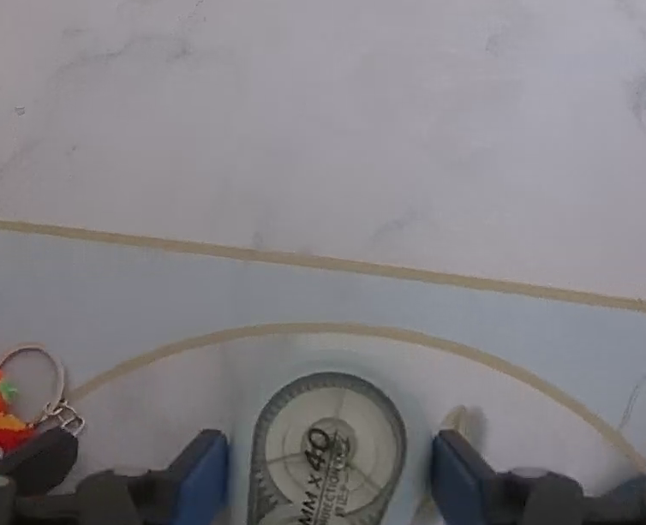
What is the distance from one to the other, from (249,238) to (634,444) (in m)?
0.137

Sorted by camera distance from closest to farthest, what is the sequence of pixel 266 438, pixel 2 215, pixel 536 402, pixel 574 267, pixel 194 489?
pixel 194 489
pixel 266 438
pixel 536 402
pixel 574 267
pixel 2 215

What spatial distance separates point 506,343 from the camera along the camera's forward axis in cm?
18.4

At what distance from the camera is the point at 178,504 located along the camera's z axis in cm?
9.7

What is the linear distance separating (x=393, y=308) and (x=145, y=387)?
0.079m

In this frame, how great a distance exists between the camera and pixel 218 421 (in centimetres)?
17.5

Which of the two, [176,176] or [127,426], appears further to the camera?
[176,176]

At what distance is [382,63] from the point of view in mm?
243

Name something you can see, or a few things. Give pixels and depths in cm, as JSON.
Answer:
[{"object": "pale blue-and-grey correction tape dispenser", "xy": [322, 474], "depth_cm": 12.5}]

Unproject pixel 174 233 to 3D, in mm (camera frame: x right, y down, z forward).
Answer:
(-50, -10, 210)

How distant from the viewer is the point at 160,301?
197 millimetres

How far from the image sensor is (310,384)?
0.132m

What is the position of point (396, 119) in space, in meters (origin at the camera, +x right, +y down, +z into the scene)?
(0.027, -0.052, 0.228)

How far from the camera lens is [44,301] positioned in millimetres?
200

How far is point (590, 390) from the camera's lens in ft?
0.572

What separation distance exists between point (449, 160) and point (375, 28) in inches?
2.97

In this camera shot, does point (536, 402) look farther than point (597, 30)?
No

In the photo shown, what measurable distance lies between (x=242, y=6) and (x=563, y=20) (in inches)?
5.59
